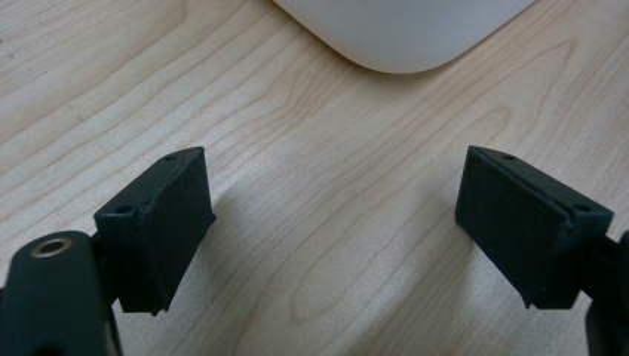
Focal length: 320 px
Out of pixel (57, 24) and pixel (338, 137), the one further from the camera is pixel (57, 24).
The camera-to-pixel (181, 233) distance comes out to 76 millimeters.
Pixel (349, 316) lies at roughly 90 millimeters from the camera.
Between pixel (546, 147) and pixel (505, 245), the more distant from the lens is pixel (546, 147).
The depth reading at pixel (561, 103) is 122 millimeters.
